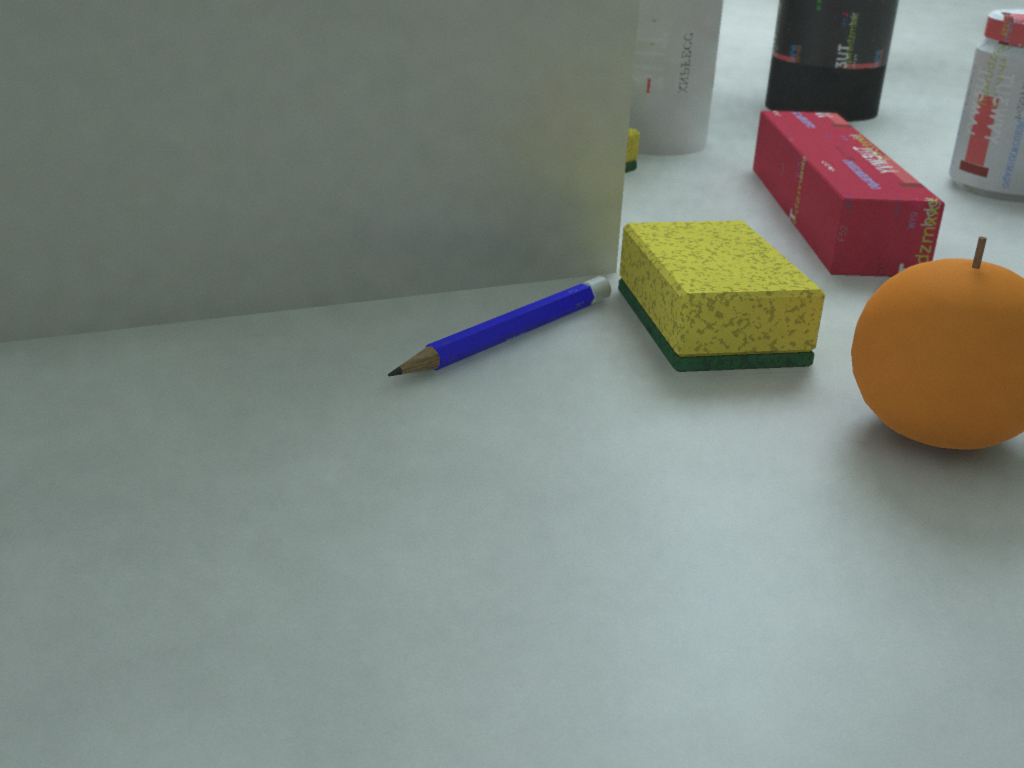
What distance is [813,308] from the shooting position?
41.8 cm

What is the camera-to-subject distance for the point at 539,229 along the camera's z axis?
49.2cm

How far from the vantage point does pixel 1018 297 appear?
34.5cm

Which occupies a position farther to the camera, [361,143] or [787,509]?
[361,143]

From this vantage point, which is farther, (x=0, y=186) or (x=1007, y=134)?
(x=1007, y=134)

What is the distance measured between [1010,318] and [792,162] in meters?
0.279

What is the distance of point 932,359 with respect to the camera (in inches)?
13.50

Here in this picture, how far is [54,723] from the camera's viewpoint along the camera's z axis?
245mm

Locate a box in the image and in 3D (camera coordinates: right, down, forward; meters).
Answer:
(846, 194), at (0.158, -0.090, 0.515)

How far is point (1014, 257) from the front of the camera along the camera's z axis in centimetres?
56.0

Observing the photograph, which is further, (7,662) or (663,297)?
(663,297)

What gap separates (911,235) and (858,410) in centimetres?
15.6

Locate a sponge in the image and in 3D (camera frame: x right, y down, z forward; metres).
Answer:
(718, 296), at (0.078, -0.033, 0.410)

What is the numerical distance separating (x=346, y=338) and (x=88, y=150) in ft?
0.389

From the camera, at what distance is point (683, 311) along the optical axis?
0.410 meters

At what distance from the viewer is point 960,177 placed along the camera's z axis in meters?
0.665

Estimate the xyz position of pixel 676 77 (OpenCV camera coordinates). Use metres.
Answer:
(0.105, -0.196, 0.698)

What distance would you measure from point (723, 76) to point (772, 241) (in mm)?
465

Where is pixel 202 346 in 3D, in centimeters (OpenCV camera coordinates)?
(-12.1, -1.5, 42.6)
